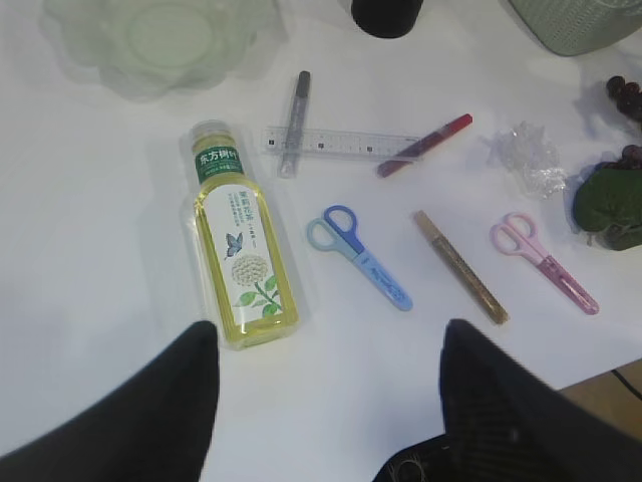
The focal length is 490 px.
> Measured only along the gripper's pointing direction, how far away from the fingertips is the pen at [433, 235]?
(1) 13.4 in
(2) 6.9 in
(1)
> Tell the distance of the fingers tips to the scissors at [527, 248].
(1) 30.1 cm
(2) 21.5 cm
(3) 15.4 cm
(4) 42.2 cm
(4)
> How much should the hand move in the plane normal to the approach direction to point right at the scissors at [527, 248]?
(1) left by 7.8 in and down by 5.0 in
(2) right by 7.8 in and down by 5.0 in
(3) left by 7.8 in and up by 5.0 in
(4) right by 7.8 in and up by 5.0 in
(2)
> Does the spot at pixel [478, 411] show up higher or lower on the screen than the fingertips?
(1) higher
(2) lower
(2)
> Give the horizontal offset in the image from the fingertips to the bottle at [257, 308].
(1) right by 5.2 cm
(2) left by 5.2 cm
(2)
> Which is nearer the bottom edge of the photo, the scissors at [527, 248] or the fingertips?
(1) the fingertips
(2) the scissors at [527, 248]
(1)
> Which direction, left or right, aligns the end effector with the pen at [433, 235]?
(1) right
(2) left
(1)
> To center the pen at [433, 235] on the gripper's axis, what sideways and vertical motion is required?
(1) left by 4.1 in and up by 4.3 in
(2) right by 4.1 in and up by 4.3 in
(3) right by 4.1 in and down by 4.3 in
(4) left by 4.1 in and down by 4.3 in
(3)
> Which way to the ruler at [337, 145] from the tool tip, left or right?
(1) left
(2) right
(2)
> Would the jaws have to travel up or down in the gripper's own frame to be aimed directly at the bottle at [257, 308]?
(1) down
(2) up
(1)
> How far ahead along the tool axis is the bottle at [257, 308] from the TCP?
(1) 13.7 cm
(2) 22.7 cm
(2)
